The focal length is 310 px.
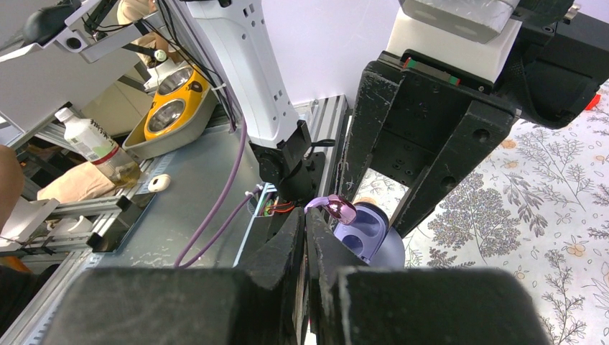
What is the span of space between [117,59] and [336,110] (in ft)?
7.192

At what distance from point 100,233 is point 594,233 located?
873 mm

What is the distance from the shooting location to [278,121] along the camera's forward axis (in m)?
0.409

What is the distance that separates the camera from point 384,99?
16.6 centimetres

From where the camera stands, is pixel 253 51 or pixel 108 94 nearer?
pixel 253 51

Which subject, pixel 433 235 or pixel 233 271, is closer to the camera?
pixel 233 271

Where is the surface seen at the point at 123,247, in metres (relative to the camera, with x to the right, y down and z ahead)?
(-0.378, 0.147, 0.633)

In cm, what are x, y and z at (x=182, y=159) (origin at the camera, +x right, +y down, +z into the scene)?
(-32.5, -4.2, 80.9)

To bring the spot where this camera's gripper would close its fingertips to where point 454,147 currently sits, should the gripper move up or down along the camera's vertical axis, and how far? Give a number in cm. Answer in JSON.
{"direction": "up", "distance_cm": 3.3}

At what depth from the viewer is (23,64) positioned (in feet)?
5.761

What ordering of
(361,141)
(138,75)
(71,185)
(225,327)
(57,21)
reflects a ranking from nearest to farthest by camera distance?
(225,327) < (361,141) < (57,21) < (71,185) < (138,75)

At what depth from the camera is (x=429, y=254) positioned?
0.397 meters

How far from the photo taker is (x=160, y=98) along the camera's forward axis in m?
0.962

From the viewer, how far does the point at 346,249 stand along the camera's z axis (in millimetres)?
92

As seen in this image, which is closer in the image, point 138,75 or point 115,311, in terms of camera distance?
point 115,311

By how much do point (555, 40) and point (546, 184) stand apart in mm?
300

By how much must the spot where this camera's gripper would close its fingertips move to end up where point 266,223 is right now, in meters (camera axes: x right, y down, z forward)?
(-0.070, 0.064, 0.385)

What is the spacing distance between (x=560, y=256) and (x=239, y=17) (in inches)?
16.93

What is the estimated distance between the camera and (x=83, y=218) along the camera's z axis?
2.420 feet

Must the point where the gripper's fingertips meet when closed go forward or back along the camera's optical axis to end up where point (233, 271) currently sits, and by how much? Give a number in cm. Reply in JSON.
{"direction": "back", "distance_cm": 11.6}

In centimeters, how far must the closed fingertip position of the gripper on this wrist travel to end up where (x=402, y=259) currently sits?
5.8

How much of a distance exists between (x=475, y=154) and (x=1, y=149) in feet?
3.402

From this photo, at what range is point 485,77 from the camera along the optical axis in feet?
0.516

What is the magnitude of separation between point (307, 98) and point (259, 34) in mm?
445

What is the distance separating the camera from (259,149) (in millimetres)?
451

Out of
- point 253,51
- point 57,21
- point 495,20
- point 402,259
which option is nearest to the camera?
point 495,20

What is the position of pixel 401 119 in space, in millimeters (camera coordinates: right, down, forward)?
(56, -34, 187)
